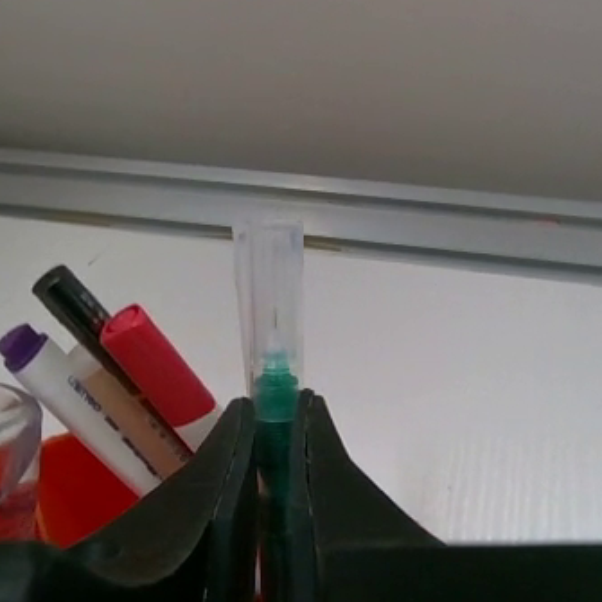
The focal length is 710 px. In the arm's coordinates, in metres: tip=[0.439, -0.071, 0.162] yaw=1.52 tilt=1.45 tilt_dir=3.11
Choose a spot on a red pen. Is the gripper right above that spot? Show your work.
Red pen: at (157, 363)
Where the gripper would land: (282, 415)
Offset right in the picture ≈ -0.029 m
Offset up in the picture ≈ 0.015 m
Picture right, in the arm's axes = (cos(yaw), sin(yaw)) = (cos(1.52), sin(1.52)) = (0.051, 0.999)
Picture up, in the arm's axes = (-sin(yaw), cos(yaw)) = (-0.999, 0.051)
Move = offset right × picture right + offset up × picture up = -0.029 × (0.051, 0.999) + 0.015 × (-0.999, 0.051) = (-0.016, -0.028) m
New position = tip + move = (0.439, -0.071) + (-0.016, -0.028) = (0.423, -0.099) m
Length of the move = √((-0.016)² + (-0.028)²) = 0.032 m
Lined up (within 0.02 m)? 0.032 ≥ 0.02, so no
